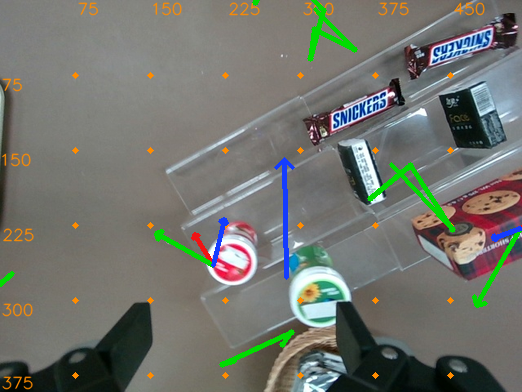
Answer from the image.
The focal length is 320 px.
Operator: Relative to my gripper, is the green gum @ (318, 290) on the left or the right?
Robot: right
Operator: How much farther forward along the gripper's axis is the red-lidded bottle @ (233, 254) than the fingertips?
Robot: 18.5cm
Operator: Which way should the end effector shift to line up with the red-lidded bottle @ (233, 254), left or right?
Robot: left
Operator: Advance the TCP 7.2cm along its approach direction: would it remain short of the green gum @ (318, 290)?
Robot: yep
